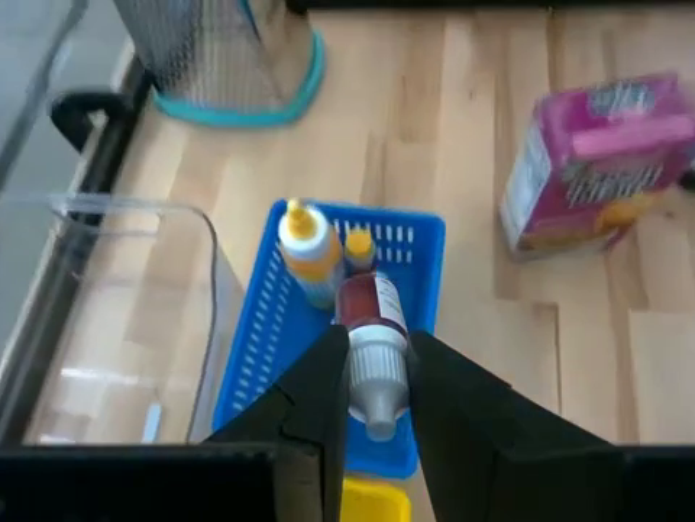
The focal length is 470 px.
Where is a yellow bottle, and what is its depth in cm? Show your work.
Position in the image: (312, 248)
Endpoints: (285, 263), (340, 243)
Size in pixels = √((340 - 285)² + (263 - 243)²) = 59 px
True size ≈ 3.2 cm
Distance from the camera = focal length × true size / size in pixels = 470 × 3.2 / 59 = 25.5 cm
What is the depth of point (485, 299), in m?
0.325
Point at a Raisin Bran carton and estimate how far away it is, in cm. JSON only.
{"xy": [614, 138], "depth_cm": 22.2}
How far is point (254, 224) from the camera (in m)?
0.374
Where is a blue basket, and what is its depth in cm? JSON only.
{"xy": [283, 324], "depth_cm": 33.1}
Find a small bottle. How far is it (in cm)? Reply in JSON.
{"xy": [369, 313], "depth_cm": 11.6}
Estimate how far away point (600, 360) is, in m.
0.300
